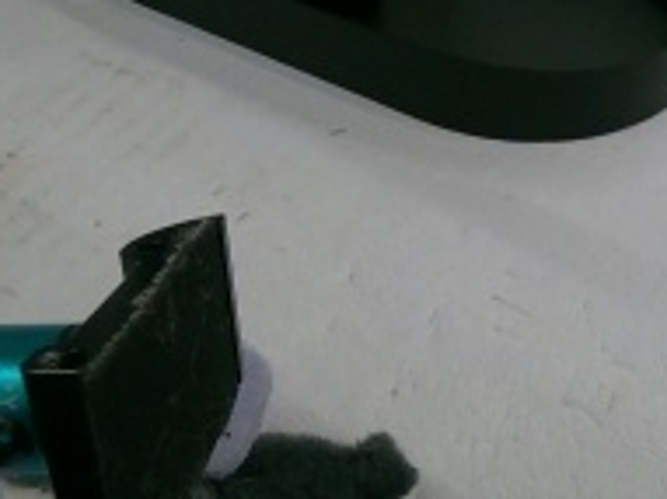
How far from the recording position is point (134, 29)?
12.77 inches

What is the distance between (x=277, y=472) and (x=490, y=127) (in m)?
0.157

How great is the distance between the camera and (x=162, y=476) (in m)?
0.088

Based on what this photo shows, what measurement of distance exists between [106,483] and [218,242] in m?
0.044

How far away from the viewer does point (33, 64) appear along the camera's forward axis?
0.311 meters

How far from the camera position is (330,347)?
211 mm

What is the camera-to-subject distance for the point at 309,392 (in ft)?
0.661

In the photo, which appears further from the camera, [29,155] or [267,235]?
[29,155]

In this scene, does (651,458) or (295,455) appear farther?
(651,458)

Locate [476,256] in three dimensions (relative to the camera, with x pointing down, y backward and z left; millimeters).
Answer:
(2, -229, -44)

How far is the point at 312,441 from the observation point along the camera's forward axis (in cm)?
15.8

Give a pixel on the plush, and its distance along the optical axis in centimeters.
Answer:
[260,497], 14.6 centimeters

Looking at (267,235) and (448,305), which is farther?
(267,235)

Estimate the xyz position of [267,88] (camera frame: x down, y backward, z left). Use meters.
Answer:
(-0.059, -0.292, 0.023)

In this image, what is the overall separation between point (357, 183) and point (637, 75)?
0.330 feet

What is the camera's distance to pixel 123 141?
0.276 metres

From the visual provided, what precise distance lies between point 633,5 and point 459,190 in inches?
5.55

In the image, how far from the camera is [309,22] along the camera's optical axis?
0.912 feet
